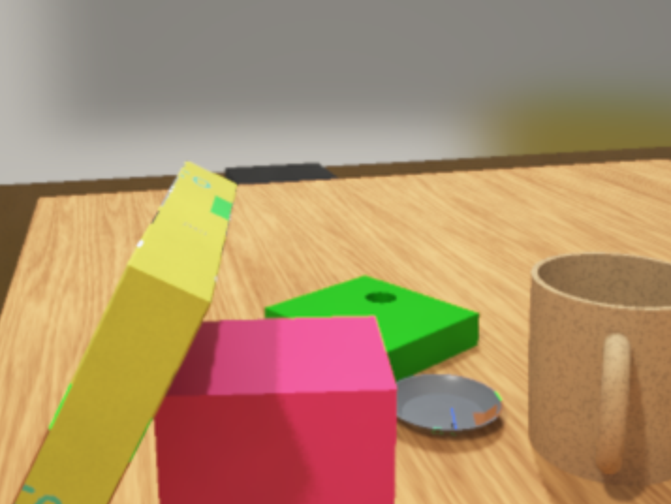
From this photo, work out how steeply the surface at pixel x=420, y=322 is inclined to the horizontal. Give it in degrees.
0

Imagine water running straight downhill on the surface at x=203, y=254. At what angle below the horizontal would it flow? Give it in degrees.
28

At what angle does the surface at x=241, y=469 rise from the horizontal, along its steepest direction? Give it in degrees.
90

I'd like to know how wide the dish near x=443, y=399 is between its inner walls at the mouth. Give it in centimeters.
5.4

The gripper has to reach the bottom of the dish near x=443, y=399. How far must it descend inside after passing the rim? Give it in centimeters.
0.7

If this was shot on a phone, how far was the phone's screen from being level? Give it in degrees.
73

